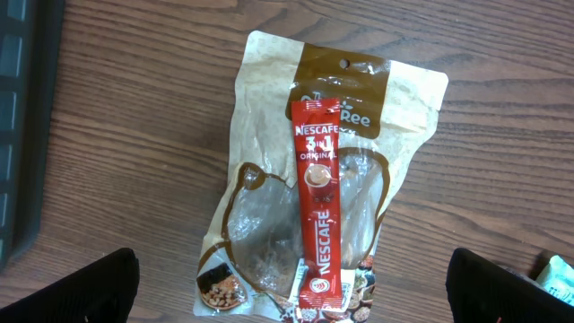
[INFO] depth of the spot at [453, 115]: 22.9 centimetres
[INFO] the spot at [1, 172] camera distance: 20.1 centimetres
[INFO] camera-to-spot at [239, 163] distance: 23.0 centimetres
